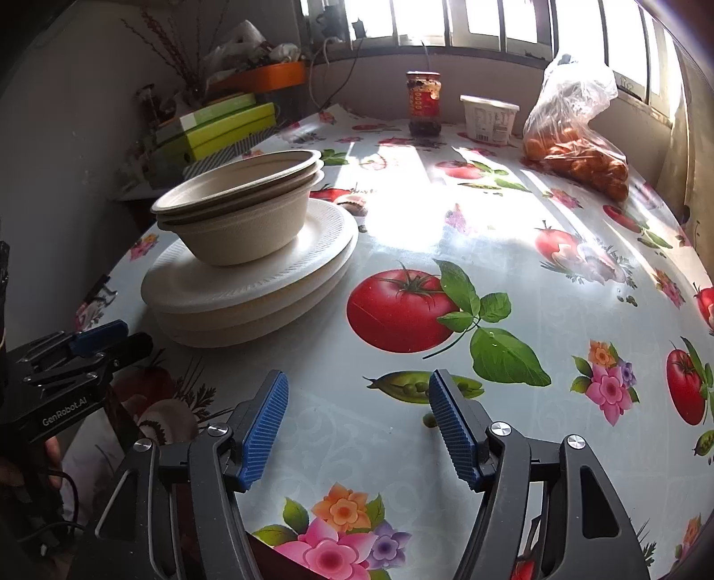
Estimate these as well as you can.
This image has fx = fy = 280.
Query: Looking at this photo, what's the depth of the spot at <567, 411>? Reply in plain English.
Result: About 0.103 m from the camera.
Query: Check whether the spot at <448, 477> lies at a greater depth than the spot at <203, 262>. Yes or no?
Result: no
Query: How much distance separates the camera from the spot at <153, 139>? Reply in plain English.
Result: Its depth is about 0.617 m.
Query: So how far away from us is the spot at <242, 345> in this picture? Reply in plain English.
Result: I'd estimate 0.158 m.
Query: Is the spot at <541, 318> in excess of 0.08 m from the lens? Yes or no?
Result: yes
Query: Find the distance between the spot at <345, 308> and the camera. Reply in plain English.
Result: Around 0.170 m.
